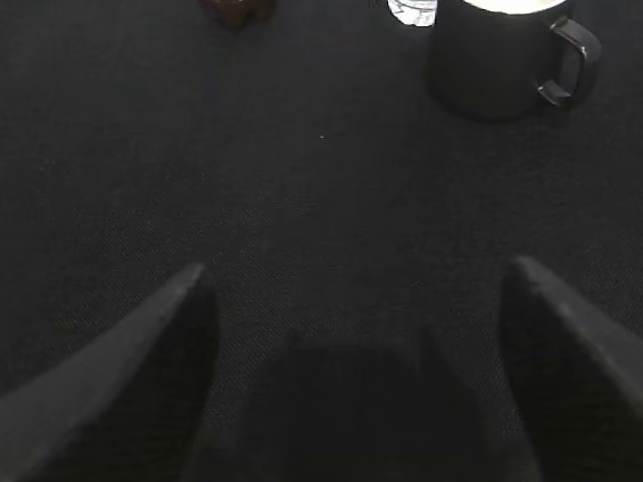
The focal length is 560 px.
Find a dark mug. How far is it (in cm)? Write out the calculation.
Pixel: (504, 32)
Edge pixels: (437, 16), (600, 45)
Apparent size = sqrt((600 - 437)**2 + (45 - 16)**2) = 166 px
Actual size ~ 8.8 cm
Distance = focal length * actual size / apparent size = 560 * 8.8 / 166 = 29.7 cm
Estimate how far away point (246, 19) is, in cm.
40.4
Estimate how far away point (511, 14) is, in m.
0.286
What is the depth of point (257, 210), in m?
0.307
